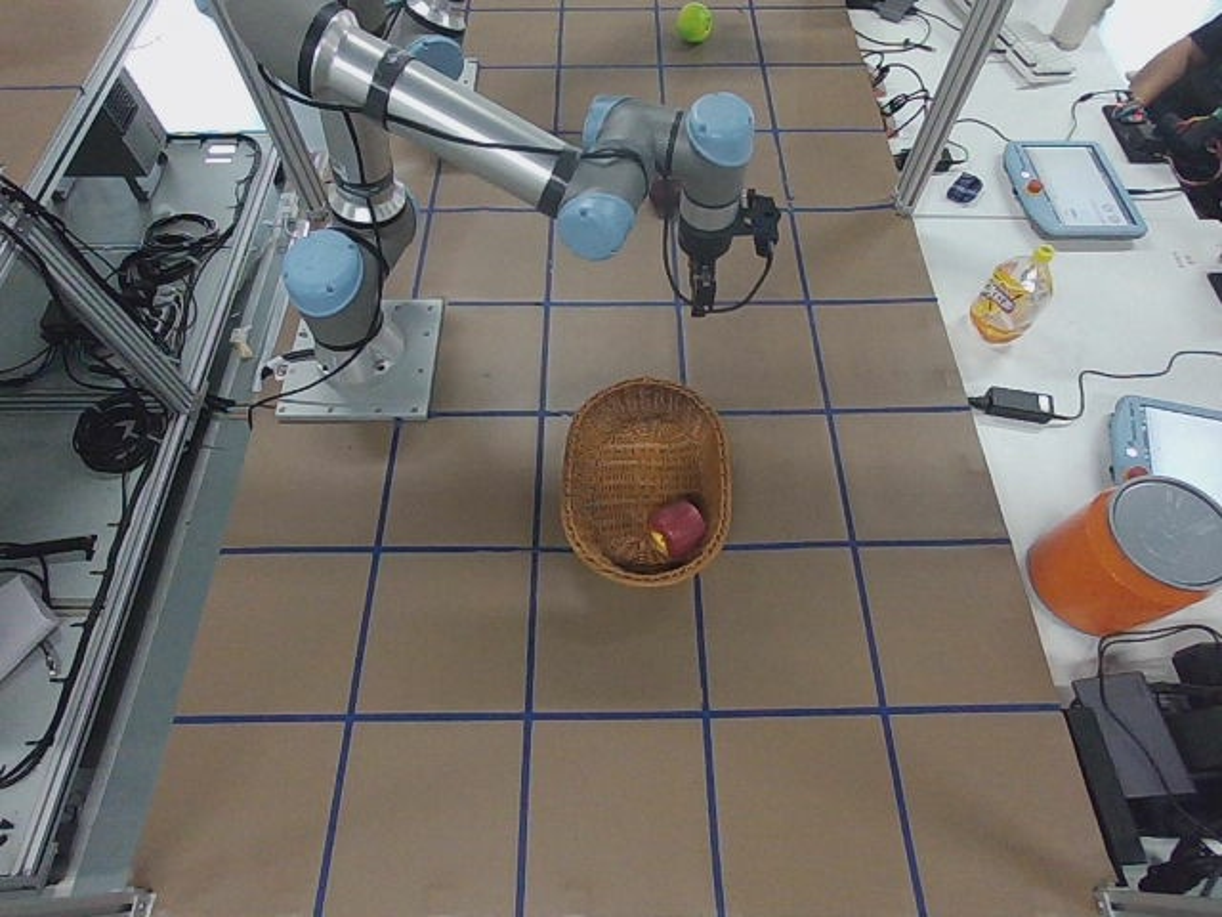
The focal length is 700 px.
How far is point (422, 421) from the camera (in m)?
1.176
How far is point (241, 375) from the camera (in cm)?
220.6
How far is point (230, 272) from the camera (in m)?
2.248
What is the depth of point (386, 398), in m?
1.183
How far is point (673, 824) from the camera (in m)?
0.883
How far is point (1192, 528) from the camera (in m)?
0.932
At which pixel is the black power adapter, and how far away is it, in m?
(1032, 405), 1.243 m
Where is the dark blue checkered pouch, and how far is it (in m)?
(965, 188), 1.521 m
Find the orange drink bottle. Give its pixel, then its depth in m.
(1016, 291), 1.241 m
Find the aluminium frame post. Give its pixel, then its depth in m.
(938, 140), 1.255 m
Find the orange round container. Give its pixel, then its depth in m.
(1135, 554), 0.916 m
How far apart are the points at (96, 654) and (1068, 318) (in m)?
2.235
